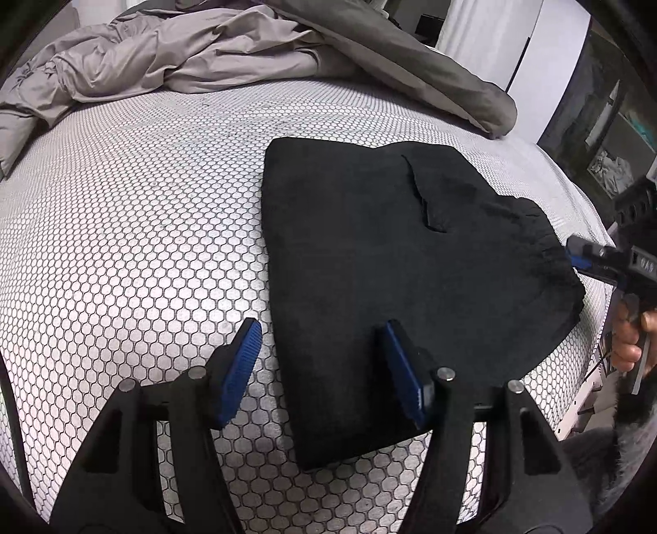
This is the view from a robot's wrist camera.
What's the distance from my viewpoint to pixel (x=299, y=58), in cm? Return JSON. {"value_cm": 43.1}
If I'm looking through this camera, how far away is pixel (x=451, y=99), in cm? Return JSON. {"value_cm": 42.7}
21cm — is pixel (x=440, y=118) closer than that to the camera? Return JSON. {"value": false}
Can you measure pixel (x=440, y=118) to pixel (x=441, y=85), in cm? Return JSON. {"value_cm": 8.7}
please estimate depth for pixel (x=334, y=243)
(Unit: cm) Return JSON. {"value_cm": 14.4}
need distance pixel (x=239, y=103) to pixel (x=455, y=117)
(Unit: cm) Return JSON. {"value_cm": 50.1}
